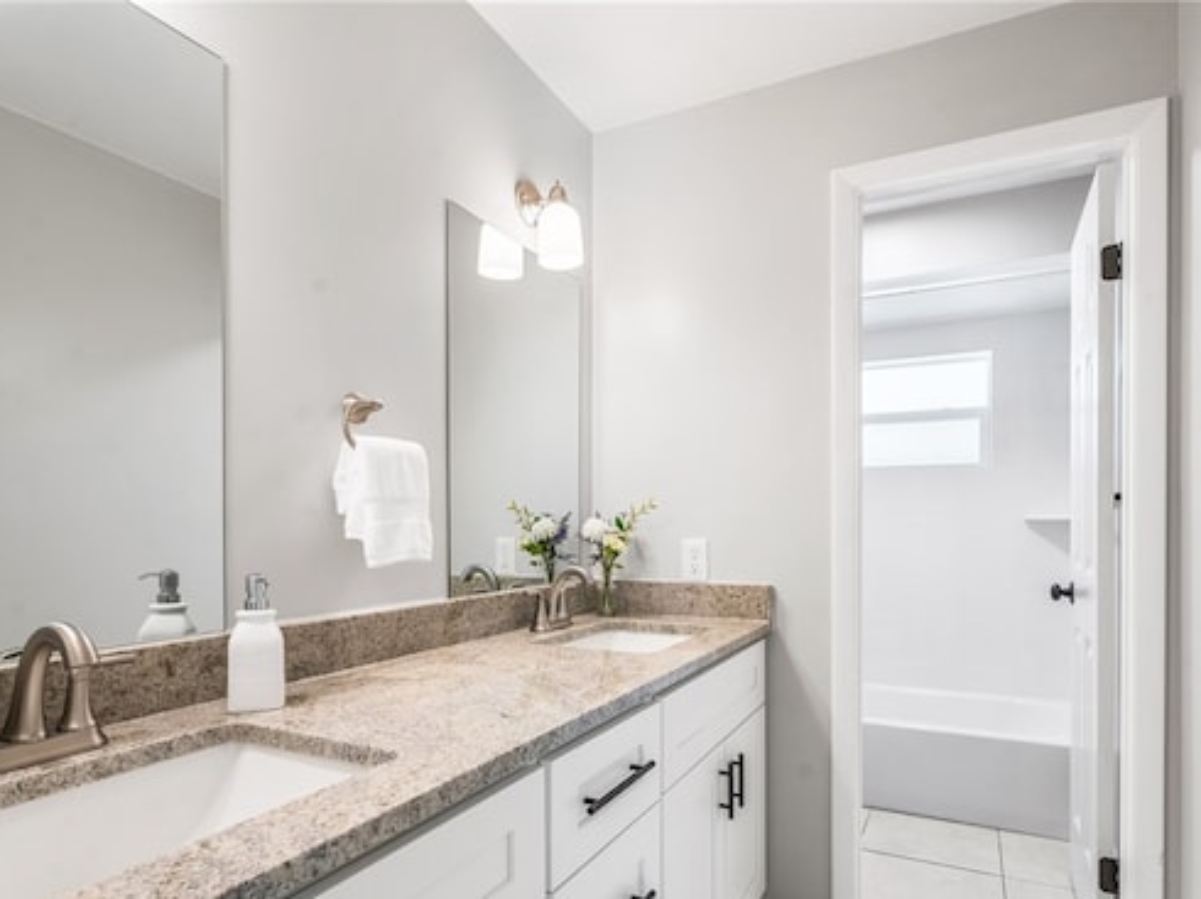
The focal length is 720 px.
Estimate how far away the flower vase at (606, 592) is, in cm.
218.0
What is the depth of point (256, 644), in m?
1.06
